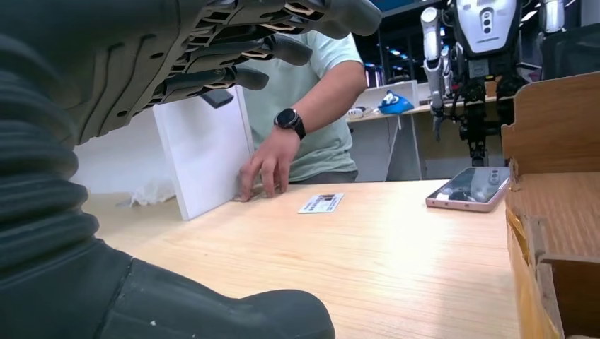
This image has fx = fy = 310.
Query: Please compute the straight-line distance between the point at column 272, row 161 and the point at column 560, row 271. [millimeters] No need to be exact. Leave out the unit.
Result: 481
Query: Along the viewing direction, how far away is the point at column 534, row 97 (millimeters)? No need to be exact. Leave out the unit.
Result: 189
Query: Which of the point at column 235, row 187 and the point at column 560, row 271 is at the greater distance from the camera?
Result: point at column 235, row 187
Query: What is the distance between the camera and the point at column 583, row 32 (millimeters)? No need to be exact. Leave out the unit.
Result: 1187
Query: Of the point at column 272, row 161 and the point at column 549, row 295, which is a longer way from the camera?
Result: point at column 272, row 161
Query: Find the distance between the point at column 235, row 187 and the point at column 254, row 169. [millimeters] No need to be exact. Leave out the unit.
Result: 77
Query: Check whether the distance from the camera to the point at column 254, row 169 exceeds 300 mm. True or false?
Result: True
